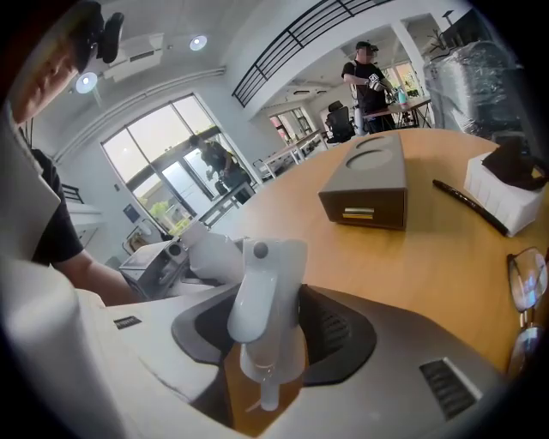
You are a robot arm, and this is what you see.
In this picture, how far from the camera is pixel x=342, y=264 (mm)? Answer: 162mm.
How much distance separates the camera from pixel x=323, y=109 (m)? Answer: 6.063m.
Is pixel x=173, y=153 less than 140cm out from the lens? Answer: No.
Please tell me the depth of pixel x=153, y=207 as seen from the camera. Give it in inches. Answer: 127.2in.
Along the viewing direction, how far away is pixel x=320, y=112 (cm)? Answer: 633.1cm.
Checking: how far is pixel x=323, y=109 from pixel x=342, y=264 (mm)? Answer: 9355mm.
